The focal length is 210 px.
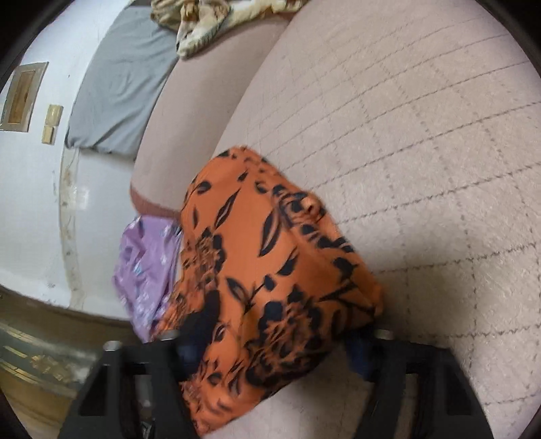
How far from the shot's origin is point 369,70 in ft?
0.41

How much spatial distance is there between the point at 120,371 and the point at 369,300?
0.11m

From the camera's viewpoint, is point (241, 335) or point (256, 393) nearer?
point (256, 393)

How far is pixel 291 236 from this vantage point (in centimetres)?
12.7

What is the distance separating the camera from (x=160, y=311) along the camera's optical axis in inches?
19.13

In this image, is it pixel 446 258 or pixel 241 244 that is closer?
pixel 446 258

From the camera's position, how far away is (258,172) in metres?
0.17

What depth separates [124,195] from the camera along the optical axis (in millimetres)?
712

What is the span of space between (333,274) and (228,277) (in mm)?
103

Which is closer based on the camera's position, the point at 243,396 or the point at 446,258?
the point at 446,258

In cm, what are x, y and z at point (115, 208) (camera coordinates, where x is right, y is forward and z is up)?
(-70.6, 72.2, 13.4)

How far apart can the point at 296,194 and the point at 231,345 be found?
0.14 metres

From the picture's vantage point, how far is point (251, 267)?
154 millimetres

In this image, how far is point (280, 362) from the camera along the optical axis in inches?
4.02

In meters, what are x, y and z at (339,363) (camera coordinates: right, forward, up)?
(0.039, 0.106, -0.076)

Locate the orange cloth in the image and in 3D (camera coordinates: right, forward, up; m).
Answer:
(270, 270), at (-0.003, 0.142, -0.022)

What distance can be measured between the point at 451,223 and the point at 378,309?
0.06 m

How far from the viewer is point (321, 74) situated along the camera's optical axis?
17.7 cm
